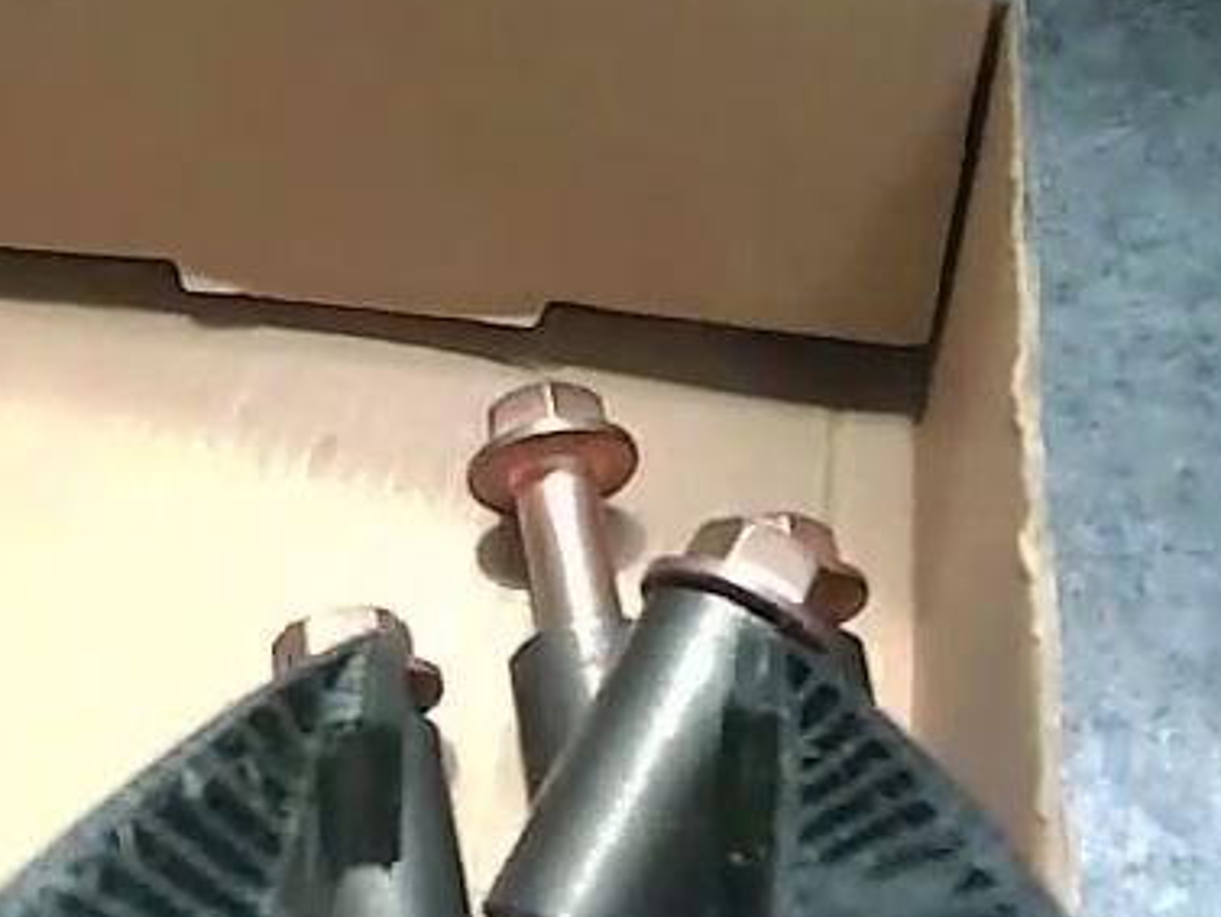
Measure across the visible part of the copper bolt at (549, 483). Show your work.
Physical size ≈ 2.8 cm
Endpoints: (535, 623), (560, 384)
Apparent size = sqrt((560 - 535)^2 + (623 - 384)^2) = 240 px
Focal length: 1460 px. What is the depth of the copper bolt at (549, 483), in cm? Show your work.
Distance = focal length * physical size / apparent size = 1460 * 2.8 / 240 = 17.0 cm
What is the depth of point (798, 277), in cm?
18.1
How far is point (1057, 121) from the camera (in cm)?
21.9
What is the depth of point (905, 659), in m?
0.171
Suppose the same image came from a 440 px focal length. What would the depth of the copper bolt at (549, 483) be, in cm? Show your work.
Distance = focal length * physical size / apparent size = 440 * 2.8 / 240 = 5.1 cm
